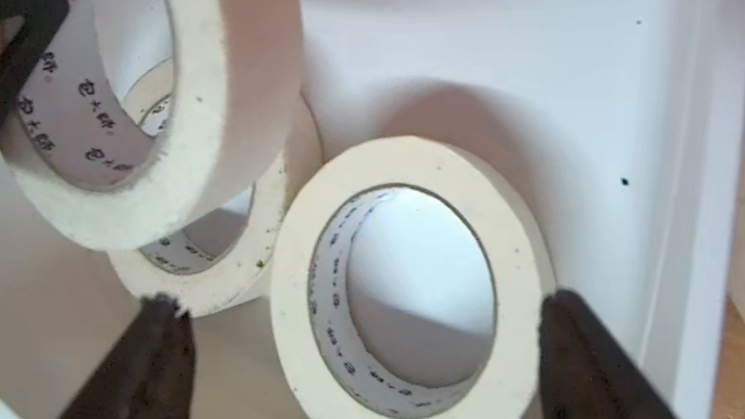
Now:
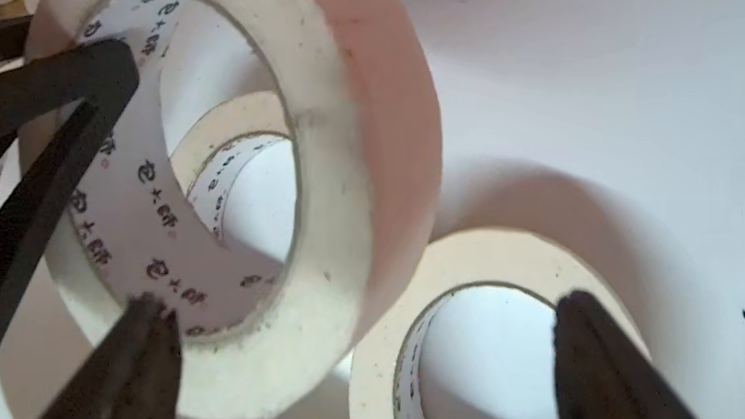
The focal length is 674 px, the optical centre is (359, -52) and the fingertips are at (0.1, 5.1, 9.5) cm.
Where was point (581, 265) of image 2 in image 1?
[475, 161]
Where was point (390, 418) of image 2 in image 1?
[306, 321]
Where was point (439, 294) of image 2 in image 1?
[347, 197]
